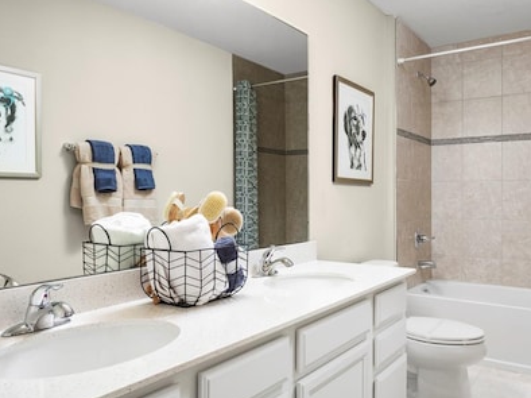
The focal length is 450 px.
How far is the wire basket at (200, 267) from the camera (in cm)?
135.5
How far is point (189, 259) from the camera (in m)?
1.345
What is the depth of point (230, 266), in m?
1.461
